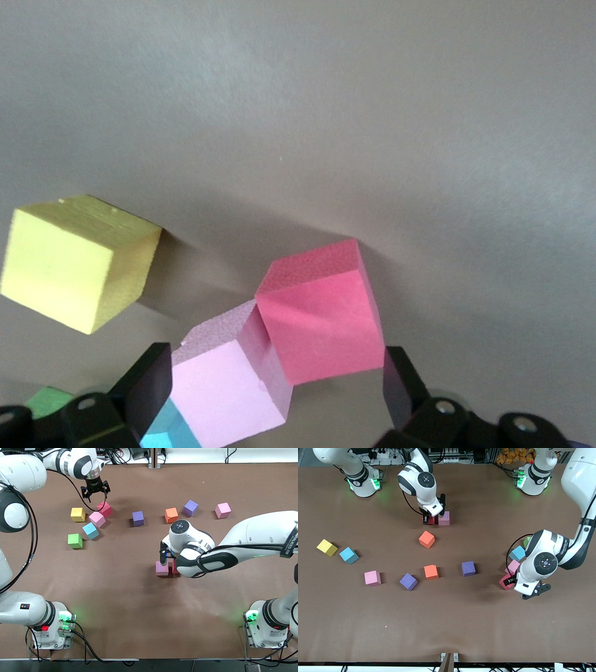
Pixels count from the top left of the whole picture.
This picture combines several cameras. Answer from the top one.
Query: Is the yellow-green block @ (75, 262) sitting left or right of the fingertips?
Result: Left
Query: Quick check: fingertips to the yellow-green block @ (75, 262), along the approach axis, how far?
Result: 1.8 in
